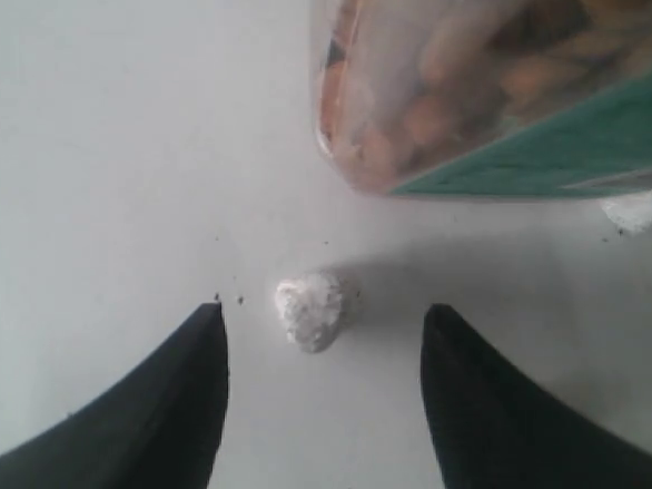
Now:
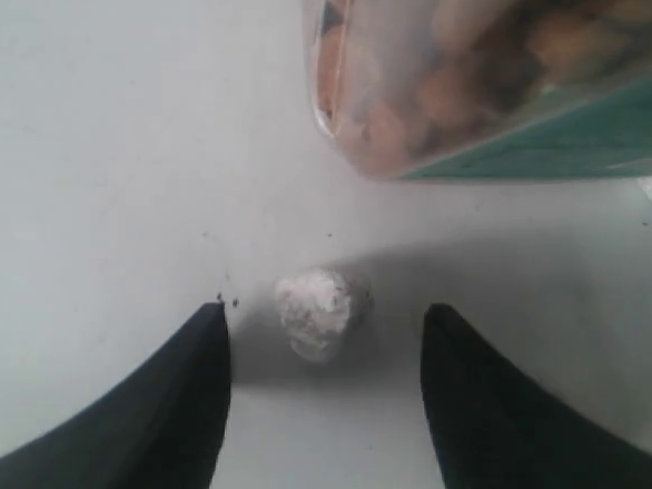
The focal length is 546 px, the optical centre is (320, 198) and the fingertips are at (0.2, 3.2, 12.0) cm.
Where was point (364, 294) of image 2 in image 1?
[355, 292]
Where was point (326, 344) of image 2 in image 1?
[319, 335]
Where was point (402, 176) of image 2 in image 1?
[390, 191]
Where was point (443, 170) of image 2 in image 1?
[424, 186]
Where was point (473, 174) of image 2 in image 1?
[450, 190]
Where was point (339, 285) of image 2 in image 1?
[333, 284]
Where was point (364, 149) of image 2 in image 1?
[358, 167]
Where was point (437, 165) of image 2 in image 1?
[420, 181]
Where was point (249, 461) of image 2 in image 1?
[249, 443]
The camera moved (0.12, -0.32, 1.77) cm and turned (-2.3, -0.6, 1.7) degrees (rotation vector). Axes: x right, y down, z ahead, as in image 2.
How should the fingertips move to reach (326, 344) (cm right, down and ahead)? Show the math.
In image 1: (319, 335)
Lens distortion: small
Corrected for the turn = (319, 335) rotated by (2.3, 0.6, -1.7) degrees = (328, 312)
Parallax in y = 312 - 344 = -32 px
Pixels from centre = 312 - 198 = 114 px
Depth = (focal length × move down - pixels from centre × move ahead) / parallax = (546 × (-0.32) - 114 × 1.77) / (-32) = (-174.72 - 201.78) / (-32) = -376.5 / (-32) = 11.8 cm
Right of the camera = (x - centre x) × depth / focal length = (326 - 320) × 11.8 / 546 = 0.1 cm
Down from the camera = (y - centre y) × depth / focal length = (344 - 198) × 11.8 / 546 = 3.2 cm
Offset = (right, down, depth) - fingertips = (0.1, 3.2, 11.8) - (0.2, 3.2, 12.0) = (-0.1, 0.0, -0.2) cm
Between the fingers? yes
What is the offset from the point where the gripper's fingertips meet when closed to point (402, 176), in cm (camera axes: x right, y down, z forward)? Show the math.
In image 1: (390, 191)
Lens distortion: small
Corrected for the turn = (390, 191) rotated by (2.3, 0.6, -1.7) degrees = (395, 167)
Parallax in y = 167 - 176 = -9 px, too small to triangulate
Depth ≈ 12.8 cm
Right of the camera = (x - centre x) × depth / focal length = (402 - 320) × 12.8 / 546 = 1.9 cm
Down from the camera = (y - centre y) × depth / focal length = (176 - 198) × 12.8 / 546 = -0.5 cm
Offset = (right, down, depth) - fingertips = (1.9, -0.5, 12.8) - (0.2, 3.2, 12.0) = (1.7, -3.7, 0.8) cm
Between the fingers? no
